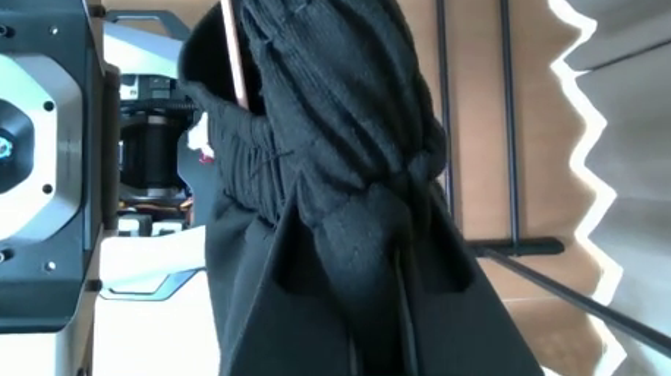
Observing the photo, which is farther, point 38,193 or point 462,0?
point 462,0

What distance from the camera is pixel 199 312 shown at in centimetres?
124.3

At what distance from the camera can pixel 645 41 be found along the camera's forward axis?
0.954 m

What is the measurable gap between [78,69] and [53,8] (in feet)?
0.162

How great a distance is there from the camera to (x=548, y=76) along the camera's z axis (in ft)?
4.028

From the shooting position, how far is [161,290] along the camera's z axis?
37.63 inches

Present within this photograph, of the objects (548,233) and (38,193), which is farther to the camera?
(548,233)

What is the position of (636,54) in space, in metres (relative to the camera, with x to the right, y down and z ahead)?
(0.653, -0.290, 1.011)

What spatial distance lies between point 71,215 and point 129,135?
637 millimetres

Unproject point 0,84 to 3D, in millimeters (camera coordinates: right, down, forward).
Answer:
(-254, -79, 340)

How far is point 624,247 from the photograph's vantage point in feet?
3.818

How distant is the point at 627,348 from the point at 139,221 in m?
1.200

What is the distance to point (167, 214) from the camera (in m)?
1.000

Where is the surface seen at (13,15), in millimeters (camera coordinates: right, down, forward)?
(-250, -135, 347)

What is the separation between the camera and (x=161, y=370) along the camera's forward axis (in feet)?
4.091

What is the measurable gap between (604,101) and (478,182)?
36.6cm

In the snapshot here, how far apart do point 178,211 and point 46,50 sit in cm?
67.7

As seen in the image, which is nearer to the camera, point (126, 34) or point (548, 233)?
point (126, 34)

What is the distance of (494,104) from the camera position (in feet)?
4.022

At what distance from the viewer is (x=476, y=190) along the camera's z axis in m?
1.237

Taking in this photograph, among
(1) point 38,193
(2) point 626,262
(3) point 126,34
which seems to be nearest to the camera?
(1) point 38,193

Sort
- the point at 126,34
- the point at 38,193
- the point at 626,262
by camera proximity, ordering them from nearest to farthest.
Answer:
the point at 38,193
the point at 126,34
the point at 626,262

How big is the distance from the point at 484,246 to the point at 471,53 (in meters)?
0.504
